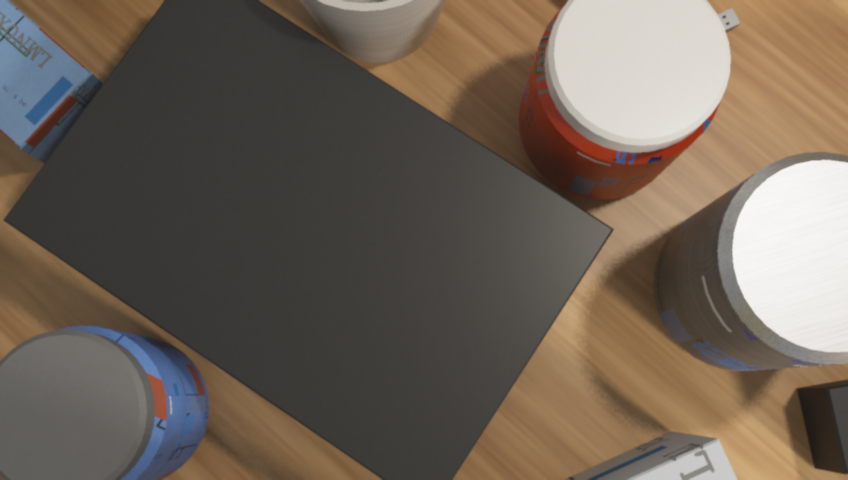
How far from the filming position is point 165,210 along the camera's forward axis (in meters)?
0.397

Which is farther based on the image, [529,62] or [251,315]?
[529,62]

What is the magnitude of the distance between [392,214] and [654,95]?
0.108 metres

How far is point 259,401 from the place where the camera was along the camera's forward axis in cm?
45.1

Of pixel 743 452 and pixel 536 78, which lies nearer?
pixel 536 78

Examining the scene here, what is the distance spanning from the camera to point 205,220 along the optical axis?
396 mm

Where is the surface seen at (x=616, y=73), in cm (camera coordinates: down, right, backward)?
(-6.0, 7.0, -37.2)

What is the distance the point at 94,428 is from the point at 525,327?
0.160m

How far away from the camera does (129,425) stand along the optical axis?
353mm

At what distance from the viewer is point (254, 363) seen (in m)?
0.388

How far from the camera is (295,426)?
1.474 ft

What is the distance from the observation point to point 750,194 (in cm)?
35.2

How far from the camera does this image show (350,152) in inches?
15.75

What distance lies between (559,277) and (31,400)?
0.643 ft

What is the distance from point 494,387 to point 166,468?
13.6 centimetres

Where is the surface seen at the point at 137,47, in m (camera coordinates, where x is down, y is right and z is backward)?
(-0.077, -0.114, -0.407)

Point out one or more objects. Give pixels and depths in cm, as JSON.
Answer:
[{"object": "jar", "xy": [98, 407], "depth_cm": 35.4}]

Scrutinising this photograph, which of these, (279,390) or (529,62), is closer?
(279,390)
